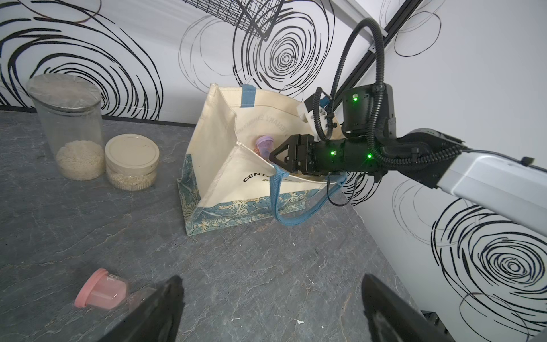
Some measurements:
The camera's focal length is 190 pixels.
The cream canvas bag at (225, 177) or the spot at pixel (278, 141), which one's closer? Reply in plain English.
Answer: The nearer one is the cream canvas bag at (225, 177).
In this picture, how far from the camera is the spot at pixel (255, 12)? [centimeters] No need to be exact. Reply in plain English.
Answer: 45 centimetres from the camera.
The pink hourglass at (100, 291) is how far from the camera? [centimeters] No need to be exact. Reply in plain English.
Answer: Its depth is about 25 centimetres.
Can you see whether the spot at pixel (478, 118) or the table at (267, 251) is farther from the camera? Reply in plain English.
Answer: That's the spot at pixel (478, 118).
